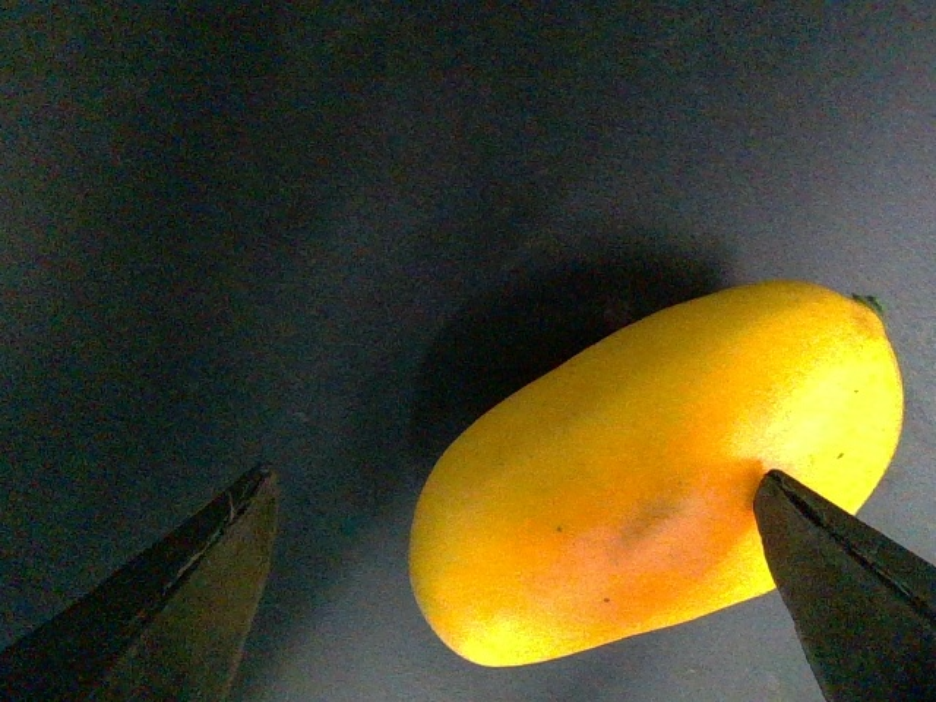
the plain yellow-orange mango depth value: 0.10 m.
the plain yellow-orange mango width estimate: 0.05 m.
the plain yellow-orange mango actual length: 0.10 m.
